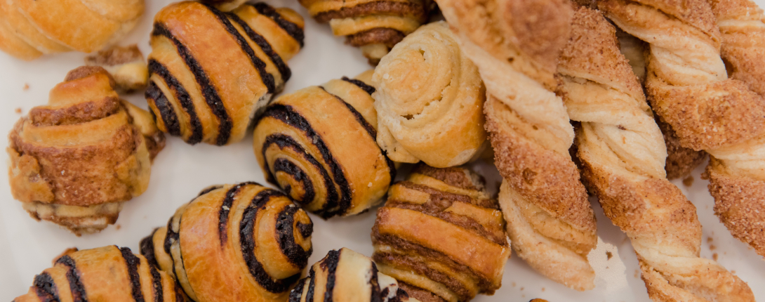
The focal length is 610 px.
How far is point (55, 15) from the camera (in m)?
0.204
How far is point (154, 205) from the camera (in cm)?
23.0
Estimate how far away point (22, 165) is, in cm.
20.1
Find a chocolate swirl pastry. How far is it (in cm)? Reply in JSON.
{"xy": [82, 154], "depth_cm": 20.0}
